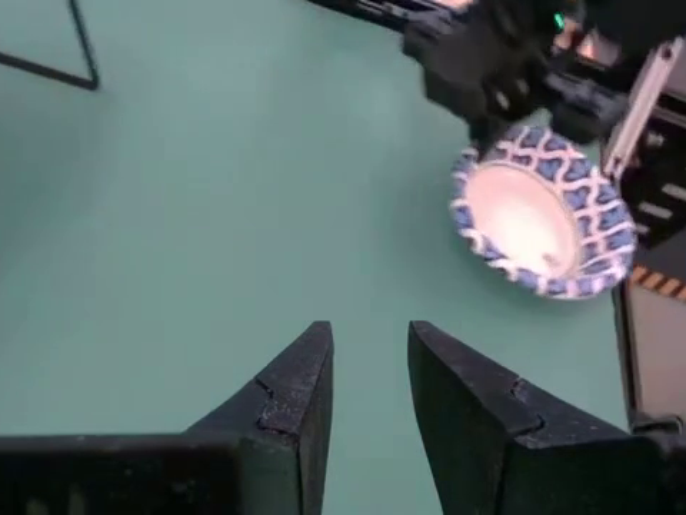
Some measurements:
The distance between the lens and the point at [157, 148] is 0.42 m.
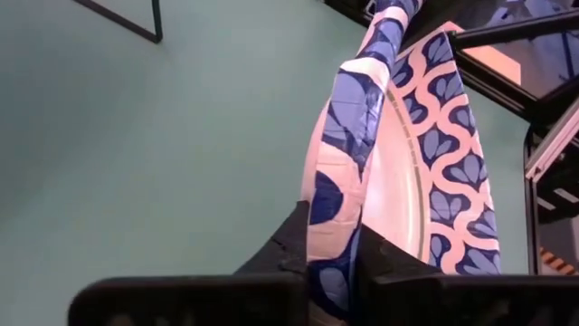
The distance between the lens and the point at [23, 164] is 0.25 m.
